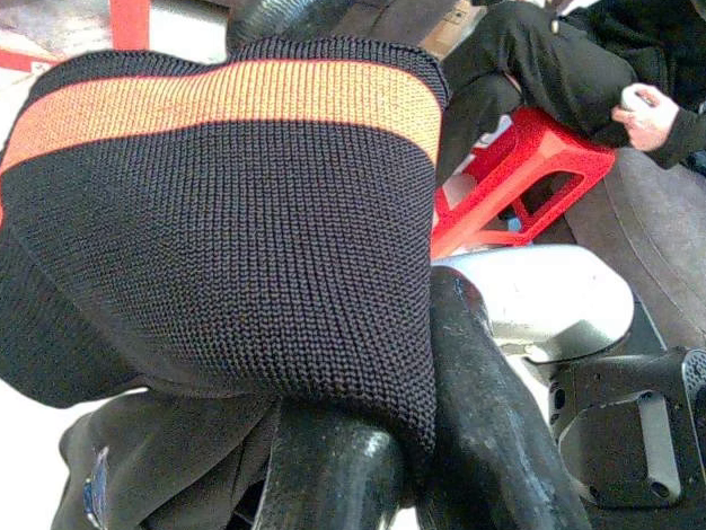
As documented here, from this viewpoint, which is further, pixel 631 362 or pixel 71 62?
pixel 631 362

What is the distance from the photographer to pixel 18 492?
2.025 ft

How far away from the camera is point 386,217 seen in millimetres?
66

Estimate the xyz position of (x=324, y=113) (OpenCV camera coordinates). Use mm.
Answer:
(-4, -23, 70)

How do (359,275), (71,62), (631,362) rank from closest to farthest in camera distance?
(359,275), (71,62), (631,362)

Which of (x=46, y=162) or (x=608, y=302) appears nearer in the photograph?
(x=46, y=162)

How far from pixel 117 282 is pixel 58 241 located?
0.044ft

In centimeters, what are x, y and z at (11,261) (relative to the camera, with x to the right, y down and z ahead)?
(-6.5, -0.1, 8.7)

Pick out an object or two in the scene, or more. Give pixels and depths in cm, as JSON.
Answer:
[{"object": "seated person", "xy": [579, 62], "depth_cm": 84.3}]

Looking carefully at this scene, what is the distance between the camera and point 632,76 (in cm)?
89.4

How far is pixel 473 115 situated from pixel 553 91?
15.6 cm

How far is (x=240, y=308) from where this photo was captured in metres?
0.062

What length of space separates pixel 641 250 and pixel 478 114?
0.544m

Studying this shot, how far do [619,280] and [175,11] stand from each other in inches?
49.03

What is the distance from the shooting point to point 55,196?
0.248 feet

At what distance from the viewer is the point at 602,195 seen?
1.157 m

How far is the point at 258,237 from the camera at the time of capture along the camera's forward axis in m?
0.063

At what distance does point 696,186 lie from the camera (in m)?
1.182
